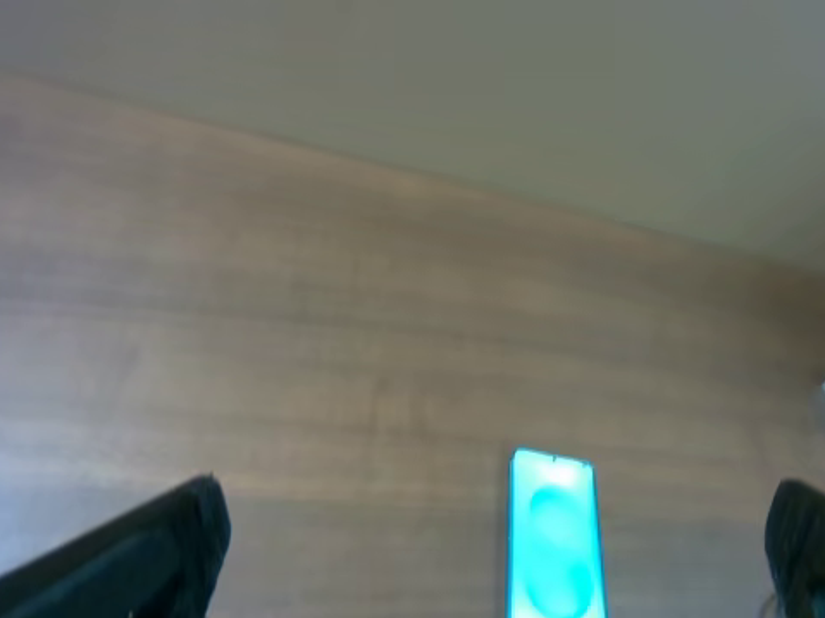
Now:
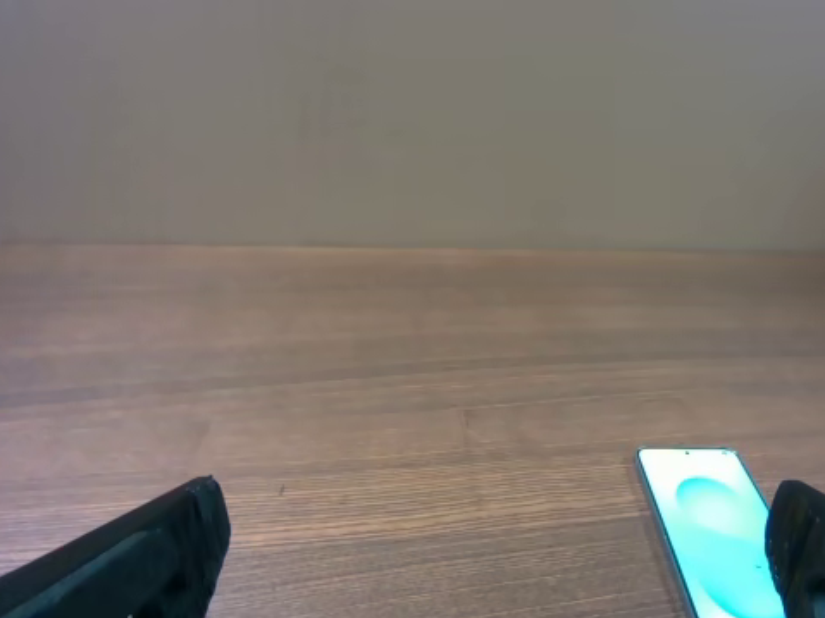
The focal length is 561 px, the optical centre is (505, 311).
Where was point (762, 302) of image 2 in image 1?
[677, 306]
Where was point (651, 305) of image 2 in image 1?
[578, 290]
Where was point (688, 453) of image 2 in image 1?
[554, 460]
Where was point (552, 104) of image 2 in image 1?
[545, 63]
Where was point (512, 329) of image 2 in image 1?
[443, 293]
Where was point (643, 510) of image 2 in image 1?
[500, 506]
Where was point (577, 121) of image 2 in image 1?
[566, 86]
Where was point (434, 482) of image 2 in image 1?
[336, 450]
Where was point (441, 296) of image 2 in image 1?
[386, 237]
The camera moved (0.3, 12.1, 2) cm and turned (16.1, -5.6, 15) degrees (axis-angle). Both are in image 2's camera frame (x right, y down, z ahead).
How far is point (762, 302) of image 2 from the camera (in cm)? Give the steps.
Same point in image 1: (677, 306)
Lens distortion: small
With the camera's turn undone = (677, 306) rotated by (-16.1, 5.6, -15) degrees = (758, 413)
Parallax in y = 413 − 302 = 111 px
Pixels from centre = 413 − 311 = 102 px
Depth = (focal length × move down − pixels from centre × move ahead) / parallax = (561 × 12.1 − 102 × 2) / 111 = (6788.1 − 204) / 111 = 6584.1 / 111 = 59.3 cm
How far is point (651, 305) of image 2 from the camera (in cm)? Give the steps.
Same point in image 1: (578, 290)
Lens distortion: small
With the camera's turn undone = (578, 290) rotated by (-16.1, 5.6, -15) degrees = (650, 423)
Parallax in y = 423 − 305 = 118 px
Pixels from centre = 423 − 311 = 112 px
Depth = (focal length × move down − pixels from centre × move ahead) / parallax = (561 × 12.1 − 112 × 2) / 118 = (6788.1 − 224) / 118 = 6564.1 / 118 = 55.6 cm
